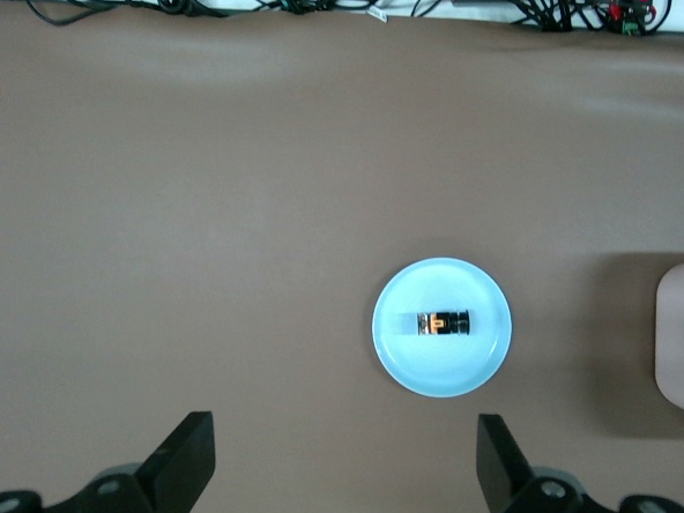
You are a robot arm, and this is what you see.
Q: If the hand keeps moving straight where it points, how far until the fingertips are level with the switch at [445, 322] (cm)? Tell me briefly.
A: Close to 41.5 centimetres.
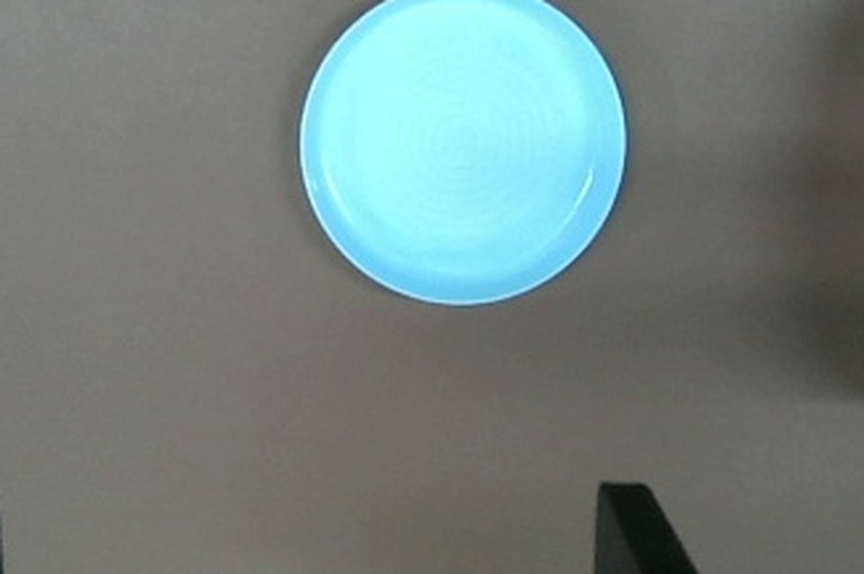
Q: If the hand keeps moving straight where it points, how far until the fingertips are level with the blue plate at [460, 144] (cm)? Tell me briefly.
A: Close to 43.5 centimetres.
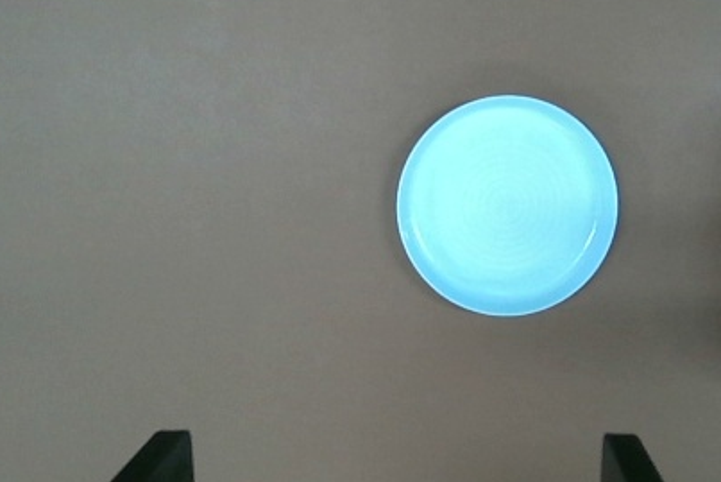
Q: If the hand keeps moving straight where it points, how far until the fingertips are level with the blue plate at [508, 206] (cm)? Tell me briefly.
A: Close to 43.9 centimetres.
